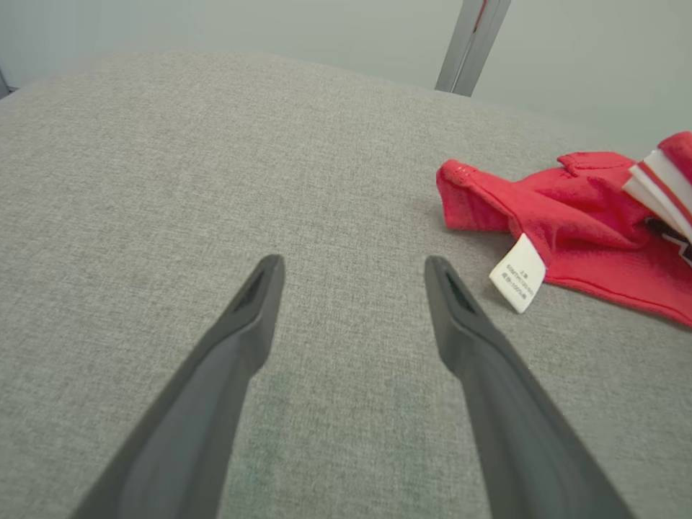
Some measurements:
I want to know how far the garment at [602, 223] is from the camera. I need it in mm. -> Roughly 210 millimetres.
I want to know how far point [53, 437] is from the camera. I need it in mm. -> Roughly 116 millimetres.
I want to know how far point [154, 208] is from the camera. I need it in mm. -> Roughly 184 millimetres.
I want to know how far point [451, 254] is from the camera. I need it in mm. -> Roughly 194 millimetres.
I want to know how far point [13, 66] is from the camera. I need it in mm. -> Roughly 722 millimetres.
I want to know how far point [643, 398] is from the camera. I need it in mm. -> Roughly 158 millimetres.
